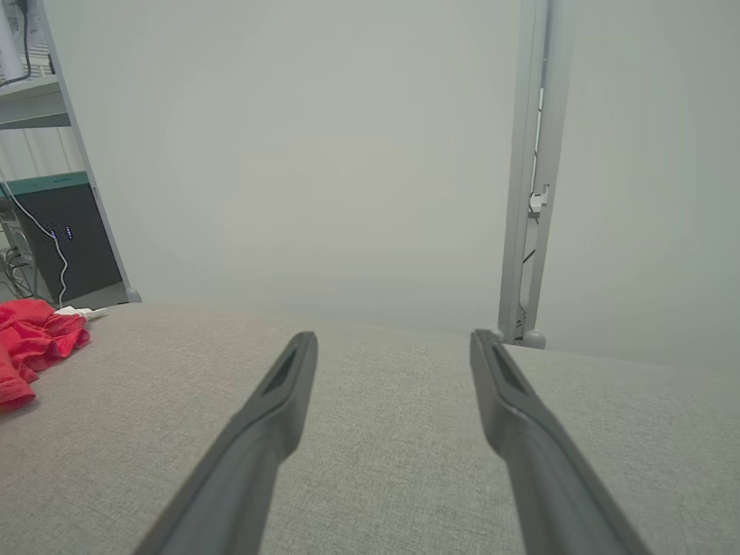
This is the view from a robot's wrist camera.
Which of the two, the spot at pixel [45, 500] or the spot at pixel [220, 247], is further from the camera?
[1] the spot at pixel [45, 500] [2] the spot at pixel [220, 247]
2
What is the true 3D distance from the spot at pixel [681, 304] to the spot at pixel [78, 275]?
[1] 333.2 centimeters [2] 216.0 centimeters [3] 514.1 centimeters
2
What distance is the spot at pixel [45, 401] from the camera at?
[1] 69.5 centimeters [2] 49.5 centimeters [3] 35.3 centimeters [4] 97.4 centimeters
3
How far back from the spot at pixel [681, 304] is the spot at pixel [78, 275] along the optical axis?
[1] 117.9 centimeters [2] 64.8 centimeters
1
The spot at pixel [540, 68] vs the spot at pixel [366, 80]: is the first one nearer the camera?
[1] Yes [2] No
1
